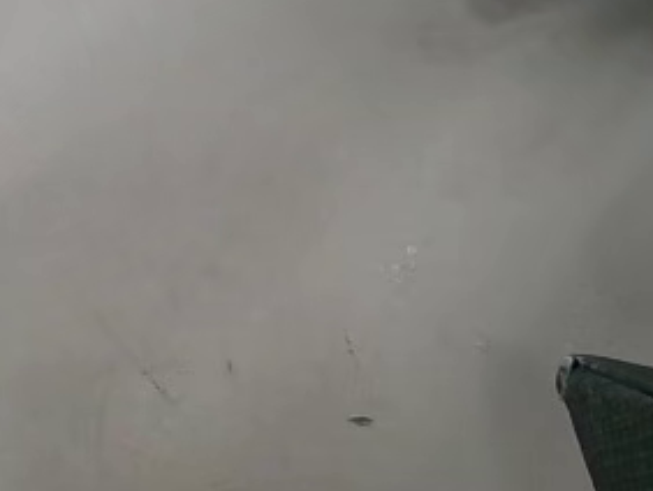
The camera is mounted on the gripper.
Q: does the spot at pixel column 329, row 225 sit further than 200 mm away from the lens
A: no
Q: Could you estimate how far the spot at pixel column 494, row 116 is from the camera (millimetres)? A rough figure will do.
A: about 177 mm
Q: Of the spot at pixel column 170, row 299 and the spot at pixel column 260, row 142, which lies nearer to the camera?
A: the spot at pixel column 170, row 299
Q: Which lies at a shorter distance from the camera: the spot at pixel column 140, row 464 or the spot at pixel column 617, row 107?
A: the spot at pixel column 140, row 464
